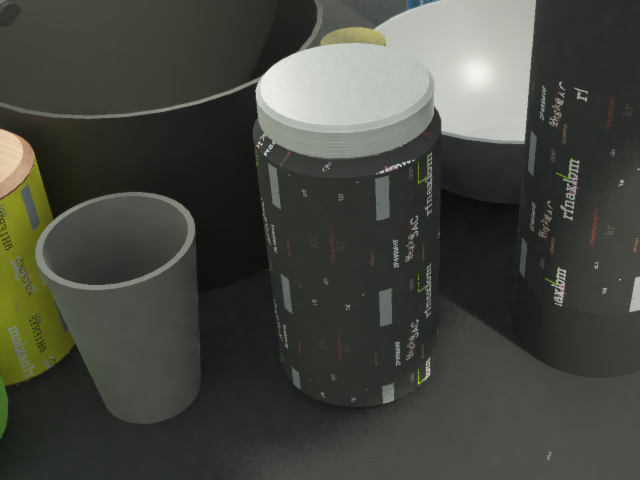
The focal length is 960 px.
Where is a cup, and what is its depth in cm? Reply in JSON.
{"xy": [135, 316], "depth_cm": 39.7}
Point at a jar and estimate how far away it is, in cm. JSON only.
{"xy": [352, 219], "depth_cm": 37.3}
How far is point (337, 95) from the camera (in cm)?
37.1
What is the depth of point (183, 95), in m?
0.657
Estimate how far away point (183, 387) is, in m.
0.443
